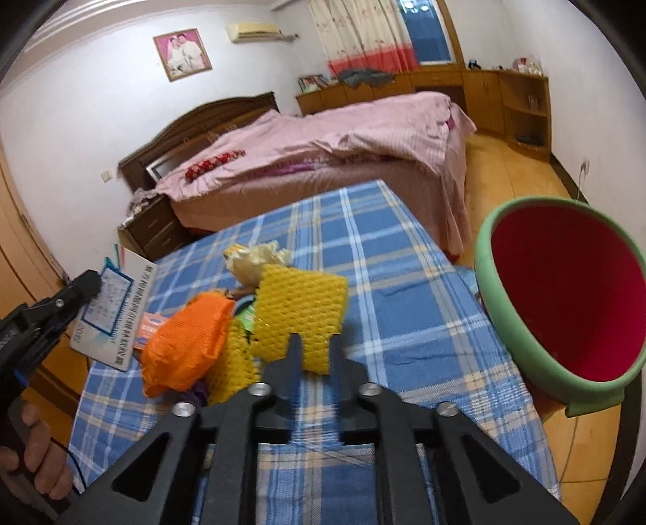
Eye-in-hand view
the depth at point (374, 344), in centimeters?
It's 18.7 cm away.
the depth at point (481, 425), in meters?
I'd say 0.111 m.
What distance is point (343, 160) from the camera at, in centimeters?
81.8 cm, roughly.
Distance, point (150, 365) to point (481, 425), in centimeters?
Somewhere around 25.7 cm.
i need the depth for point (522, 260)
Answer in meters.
About 0.258 m from the camera.
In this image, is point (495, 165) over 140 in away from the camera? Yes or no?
No.
